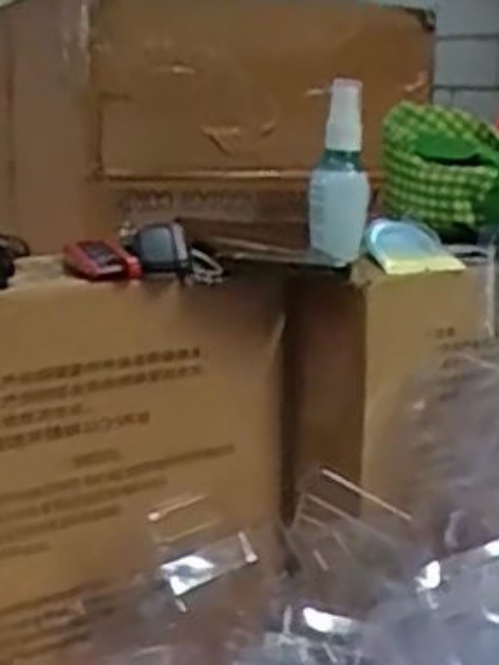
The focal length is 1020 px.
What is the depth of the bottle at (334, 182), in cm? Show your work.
Opposite edges: (339, 77), (338, 265)
True size ~ 12.9 cm
Size in the image = sqrt((339 - 338)**2 + (265 - 77)**2) = 188 px
Depth = focal length * true size / size in the image = 1020 * 12.9 / 188 = 70.0 cm
